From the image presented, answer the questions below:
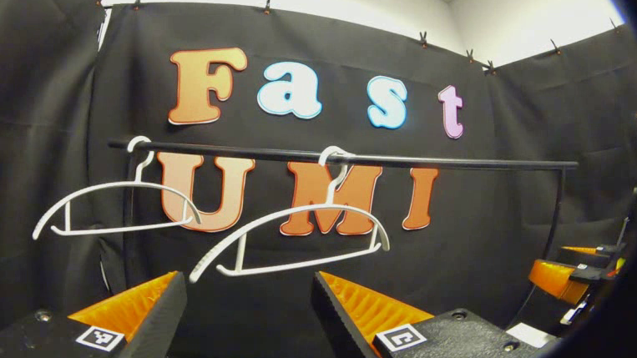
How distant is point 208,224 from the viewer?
0.84 meters

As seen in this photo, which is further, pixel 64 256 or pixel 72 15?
pixel 64 256

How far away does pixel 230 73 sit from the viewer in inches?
32.93

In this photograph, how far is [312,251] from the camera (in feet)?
3.20

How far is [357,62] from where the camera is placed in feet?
3.26

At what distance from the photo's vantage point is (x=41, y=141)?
42.9 cm

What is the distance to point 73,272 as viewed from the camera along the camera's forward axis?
57.7 centimetres

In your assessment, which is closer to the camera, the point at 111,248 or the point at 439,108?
the point at 111,248

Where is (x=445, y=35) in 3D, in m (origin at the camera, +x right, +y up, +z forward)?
(0.900, 0.984, 1.366)

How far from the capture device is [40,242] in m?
0.43

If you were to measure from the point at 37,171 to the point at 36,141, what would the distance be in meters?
0.10

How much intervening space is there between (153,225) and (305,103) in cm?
73.9

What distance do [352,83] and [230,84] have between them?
1.547 ft

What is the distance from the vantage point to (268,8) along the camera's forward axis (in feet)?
2.90

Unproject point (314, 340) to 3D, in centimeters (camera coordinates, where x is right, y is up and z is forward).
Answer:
(3.7, -84.3, 102.8)

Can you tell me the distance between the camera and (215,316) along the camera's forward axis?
913 millimetres

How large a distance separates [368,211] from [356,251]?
18.8cm

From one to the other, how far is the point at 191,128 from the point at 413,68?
3.284 feet

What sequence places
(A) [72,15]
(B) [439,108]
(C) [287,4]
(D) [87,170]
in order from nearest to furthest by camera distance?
1. (A) [72,15]
2. (D) [87,170]
3. (C) [287,4]
4. (B) [439,108]

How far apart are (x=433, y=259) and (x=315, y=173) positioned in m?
0.78

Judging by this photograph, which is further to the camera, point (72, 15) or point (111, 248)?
point (111, 248)

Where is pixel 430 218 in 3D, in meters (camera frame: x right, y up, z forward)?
(0.512, -0.209, 1.128)

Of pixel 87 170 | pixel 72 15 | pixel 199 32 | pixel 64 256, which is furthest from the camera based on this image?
pixel 199 32
